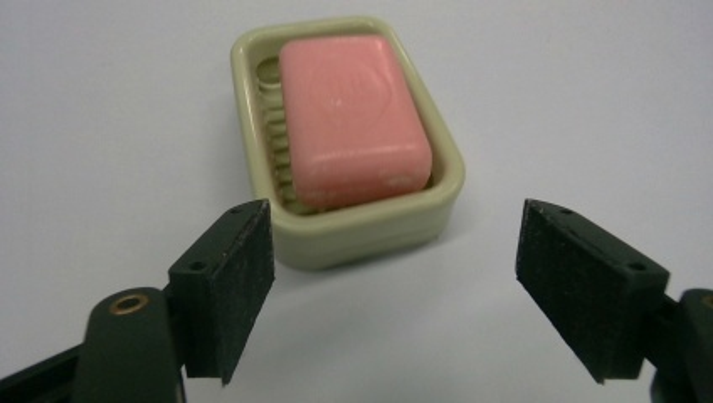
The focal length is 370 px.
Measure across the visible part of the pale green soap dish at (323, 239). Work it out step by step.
Actual size ≈ 8.3 cm
Opposite edges: (248, 159), (437, 110)
Size in the image = sqrt((437 - 248)^2 + (159 - 110)^2) = 195 px
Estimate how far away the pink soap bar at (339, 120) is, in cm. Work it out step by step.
Actual size ≈ 5.1 cm
Opposite edges: (288, 126), (415, 112)
Size in the image = sqrt((415 - 288)^2 + (126 - 112)^2) = 128 px
Distance = focal length * actual size / size in the image = 370 * 5.1 / 128 = 14.7 cm
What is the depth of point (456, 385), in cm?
13.4
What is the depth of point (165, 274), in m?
0.151
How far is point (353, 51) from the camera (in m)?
0.162
